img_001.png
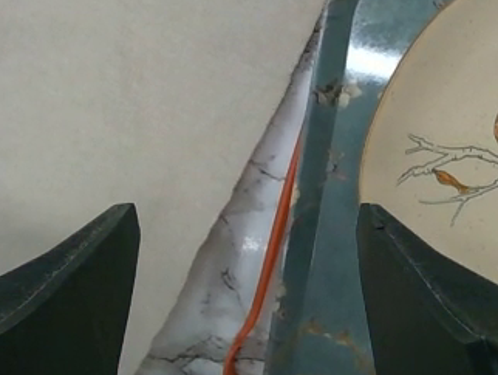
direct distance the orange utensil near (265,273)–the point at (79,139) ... 6.2 in
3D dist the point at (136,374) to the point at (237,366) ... 3.0 in
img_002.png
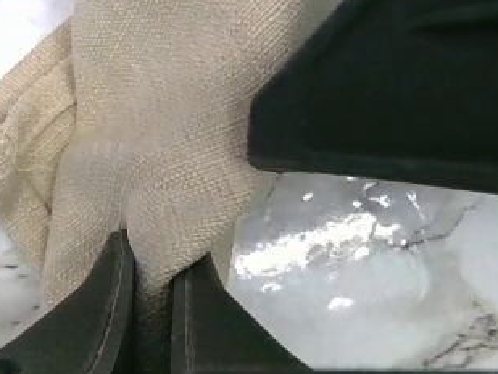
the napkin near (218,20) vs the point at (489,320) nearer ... the napkin near (218,20)
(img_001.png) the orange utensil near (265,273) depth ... 13.8 in
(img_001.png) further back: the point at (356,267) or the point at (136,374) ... the point at (136,374)
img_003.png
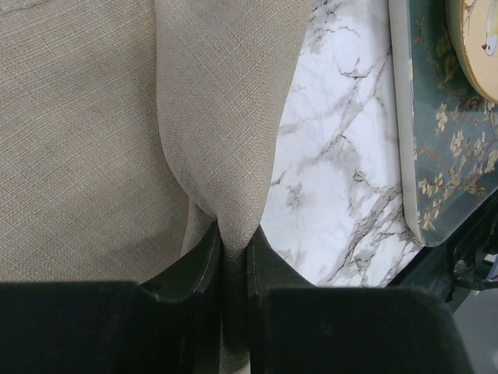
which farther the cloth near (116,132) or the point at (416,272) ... the point at (416,272)
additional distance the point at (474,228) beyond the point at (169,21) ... 9.2 in
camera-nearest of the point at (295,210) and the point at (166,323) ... the point at (166,323)
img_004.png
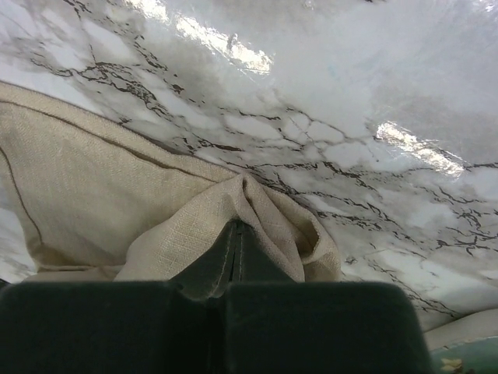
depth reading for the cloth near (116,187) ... 6.7 in
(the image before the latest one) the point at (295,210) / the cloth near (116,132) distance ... 4.5 in
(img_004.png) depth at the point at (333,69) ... 4.1 in
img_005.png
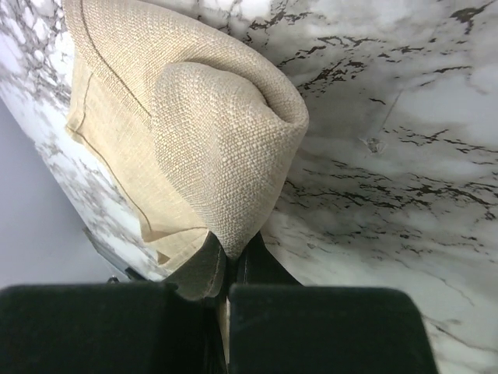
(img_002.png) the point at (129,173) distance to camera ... 5.1 in
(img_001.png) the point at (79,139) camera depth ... 16.1 in
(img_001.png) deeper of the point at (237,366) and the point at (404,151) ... the point at (237,366)
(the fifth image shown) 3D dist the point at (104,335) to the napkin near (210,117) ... 2.9 in
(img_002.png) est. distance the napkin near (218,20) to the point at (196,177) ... 1.2 in
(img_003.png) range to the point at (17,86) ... 4.1 in
